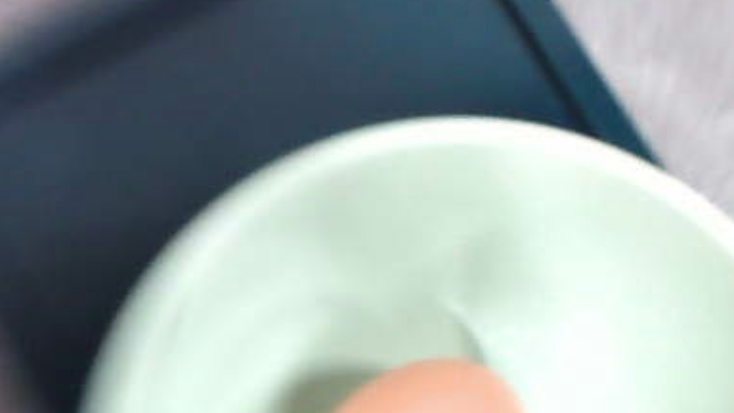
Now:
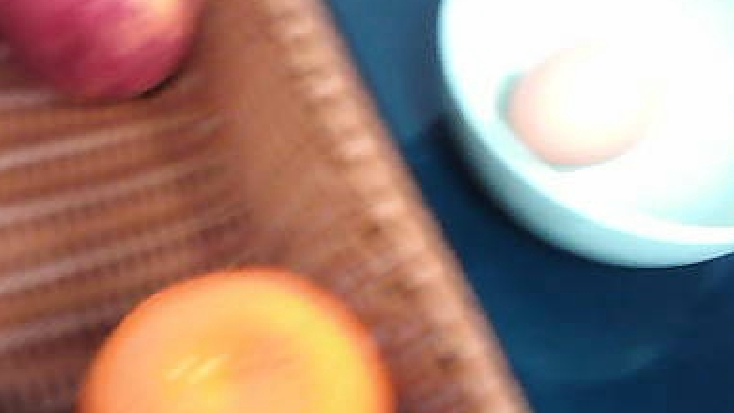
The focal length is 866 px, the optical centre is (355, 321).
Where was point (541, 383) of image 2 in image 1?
out of view
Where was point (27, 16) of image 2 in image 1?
out of view
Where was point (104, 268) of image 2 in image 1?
out of view
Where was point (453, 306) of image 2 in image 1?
out of view
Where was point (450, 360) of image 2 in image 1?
out of view
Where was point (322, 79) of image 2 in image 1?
out of view
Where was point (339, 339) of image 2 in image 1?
out of view
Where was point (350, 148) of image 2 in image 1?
out of view
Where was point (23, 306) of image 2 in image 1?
out of view
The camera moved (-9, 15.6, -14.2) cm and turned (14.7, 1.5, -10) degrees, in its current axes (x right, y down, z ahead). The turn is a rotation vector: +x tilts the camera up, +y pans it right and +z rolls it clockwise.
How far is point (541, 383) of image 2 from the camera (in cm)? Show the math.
Match in image 1: out of view, so can't triangulate
Estimated depth ≈ 28.9 cm
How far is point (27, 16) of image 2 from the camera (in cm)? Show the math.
Match in image 1: out of view, so can't triangulate
Estimated depth ≈ 25.3 cm
